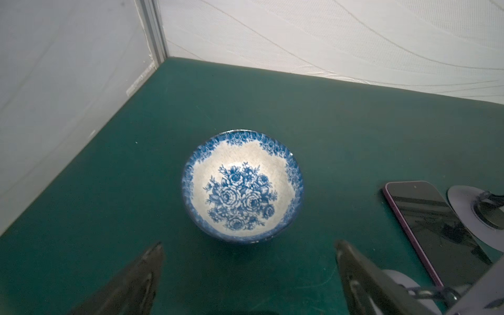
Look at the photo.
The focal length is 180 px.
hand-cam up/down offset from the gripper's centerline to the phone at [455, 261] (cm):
9.4 down
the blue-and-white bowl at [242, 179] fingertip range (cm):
12.5
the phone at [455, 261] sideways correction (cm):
21.9 right
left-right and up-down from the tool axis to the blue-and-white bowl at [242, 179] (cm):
0.8 left, then 4.0 down
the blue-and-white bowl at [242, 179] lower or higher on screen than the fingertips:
higher
